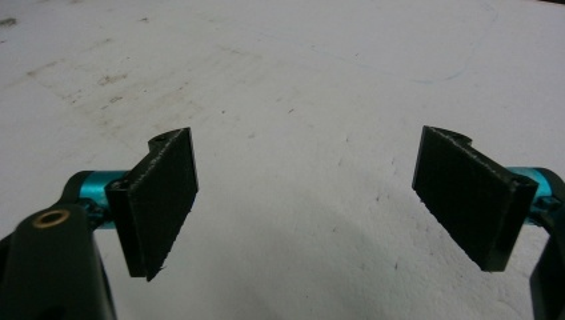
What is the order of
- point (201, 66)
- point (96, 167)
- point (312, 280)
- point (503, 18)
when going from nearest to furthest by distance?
point (312, 280), point (96, 167), point (201, 66), point (503, 18)

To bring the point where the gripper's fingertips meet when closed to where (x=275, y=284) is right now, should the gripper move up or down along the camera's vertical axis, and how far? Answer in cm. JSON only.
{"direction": "down", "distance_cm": 4.4}

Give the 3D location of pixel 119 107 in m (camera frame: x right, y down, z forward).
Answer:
(-0.113, -0.036, 0.200)

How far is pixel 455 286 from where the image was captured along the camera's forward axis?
11.2cm

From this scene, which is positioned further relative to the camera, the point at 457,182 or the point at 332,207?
the point at 332,207

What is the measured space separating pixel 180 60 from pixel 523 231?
0.246 m

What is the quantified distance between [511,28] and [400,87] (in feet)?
0.469

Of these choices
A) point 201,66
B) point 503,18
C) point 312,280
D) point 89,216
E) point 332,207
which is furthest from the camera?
point 503,18

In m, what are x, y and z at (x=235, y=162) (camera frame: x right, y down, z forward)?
(-0.026, 0.001, 0.161)

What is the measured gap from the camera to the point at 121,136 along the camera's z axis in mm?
179

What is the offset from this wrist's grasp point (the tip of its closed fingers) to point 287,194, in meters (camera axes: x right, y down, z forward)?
(-0.006, 0.011, 0.033)

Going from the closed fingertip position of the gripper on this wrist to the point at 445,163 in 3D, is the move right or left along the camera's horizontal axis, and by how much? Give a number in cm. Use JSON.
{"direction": "right", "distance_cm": 4.2}

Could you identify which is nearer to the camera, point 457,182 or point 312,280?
point 457,182

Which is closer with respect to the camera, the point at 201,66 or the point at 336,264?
the point at 336,264

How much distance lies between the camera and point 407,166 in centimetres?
15.3

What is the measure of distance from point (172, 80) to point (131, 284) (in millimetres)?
153

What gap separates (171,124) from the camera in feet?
0.607

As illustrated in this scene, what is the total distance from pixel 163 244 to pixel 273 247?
57mm

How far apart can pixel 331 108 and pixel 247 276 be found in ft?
0.383

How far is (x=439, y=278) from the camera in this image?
0.115 metres

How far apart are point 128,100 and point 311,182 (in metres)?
0.146

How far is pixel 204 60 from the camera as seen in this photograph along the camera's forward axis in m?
0.238

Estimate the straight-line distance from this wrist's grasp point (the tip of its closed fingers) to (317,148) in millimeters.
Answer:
55

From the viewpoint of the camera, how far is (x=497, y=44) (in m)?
0.234

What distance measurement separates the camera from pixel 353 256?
122 millimetres

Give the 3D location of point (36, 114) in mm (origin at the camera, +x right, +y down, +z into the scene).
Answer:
(-171, -32, 200)

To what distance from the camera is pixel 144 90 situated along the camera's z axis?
0.213 meters
